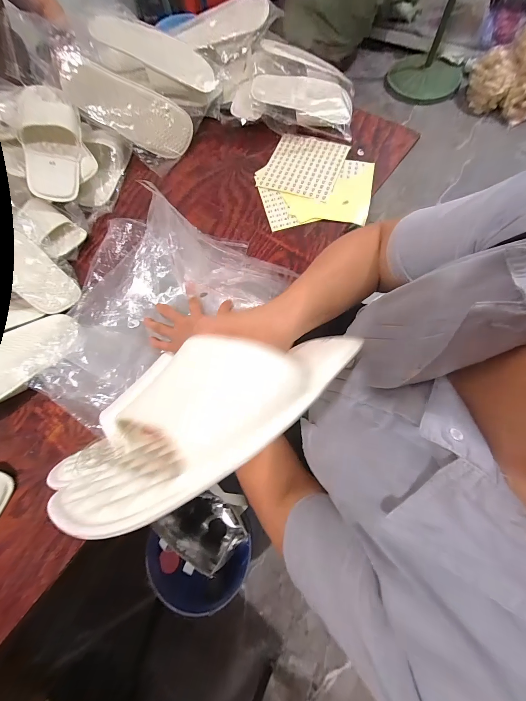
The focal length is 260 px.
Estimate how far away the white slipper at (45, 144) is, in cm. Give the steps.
Edge pixels: (45, 85), (56, 203)
Real size parallel to the image plane ≈ 23.5 cm
Size in pixels = √((56 − 45)² + (203 − 85)²) = 119 px
Distance from the camera = focal length × real size / size in pixels = 260 × 23.5 / 119 = 51.3 cm
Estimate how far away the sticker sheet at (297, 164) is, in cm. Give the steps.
Edge pixels: (257, 171), (333, 188)
Real size parallel to the image plane ≈ 17.2 cm
Size in pixels = √((333 − 257)² + (188 − 171)²) = 78 px
Distance from the camera = focal length × real size / size in pixels = 260 × 17.2 / 78 = 57.3 cm
